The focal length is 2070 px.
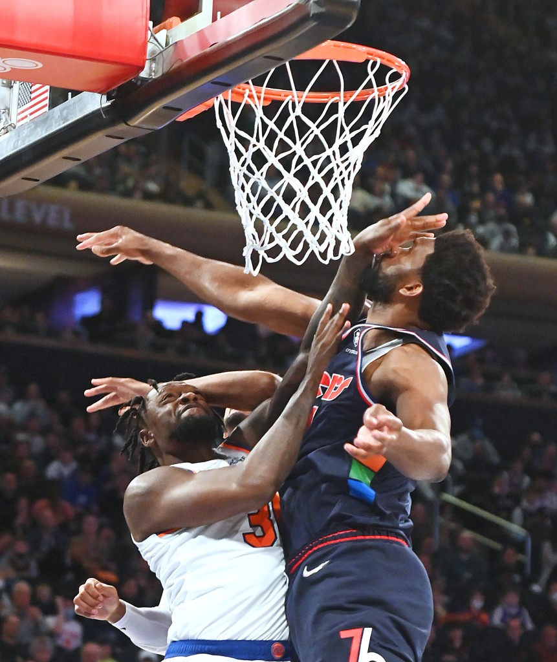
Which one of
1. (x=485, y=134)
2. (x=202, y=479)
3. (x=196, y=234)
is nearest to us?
(x=202, y=479)

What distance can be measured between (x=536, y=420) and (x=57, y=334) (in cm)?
746

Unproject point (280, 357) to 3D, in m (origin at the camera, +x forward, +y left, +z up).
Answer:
(26.81, -0.03, -0.34)

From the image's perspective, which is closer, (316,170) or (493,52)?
(316,170)

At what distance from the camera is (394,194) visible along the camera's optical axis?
27.6 m

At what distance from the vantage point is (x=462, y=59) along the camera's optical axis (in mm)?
34191

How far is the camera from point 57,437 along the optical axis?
71.8ft

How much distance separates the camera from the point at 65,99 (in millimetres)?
6813

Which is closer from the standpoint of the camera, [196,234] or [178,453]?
[178,453]

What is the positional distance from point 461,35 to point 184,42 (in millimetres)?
29705

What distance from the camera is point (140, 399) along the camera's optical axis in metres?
7.72

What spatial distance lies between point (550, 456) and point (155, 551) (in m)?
20.2

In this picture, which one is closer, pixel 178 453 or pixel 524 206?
pixel 178 453

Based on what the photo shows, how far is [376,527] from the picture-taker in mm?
6427

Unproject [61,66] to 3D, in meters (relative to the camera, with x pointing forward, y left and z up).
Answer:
(6.10, 0.64, 0.78)

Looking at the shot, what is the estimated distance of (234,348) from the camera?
27.6 m

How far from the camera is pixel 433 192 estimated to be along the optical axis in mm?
29046

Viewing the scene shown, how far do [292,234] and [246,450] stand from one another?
81 cm

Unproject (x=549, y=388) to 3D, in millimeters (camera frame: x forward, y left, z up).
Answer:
(29491, -3864, -816)

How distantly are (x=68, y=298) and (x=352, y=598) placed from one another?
940 inches

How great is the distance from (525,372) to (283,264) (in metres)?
4.90

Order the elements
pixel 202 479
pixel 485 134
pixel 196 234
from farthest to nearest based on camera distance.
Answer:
pixel 485 134 → pixel 196 234 → pixel 202 479

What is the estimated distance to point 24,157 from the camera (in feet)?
22.4
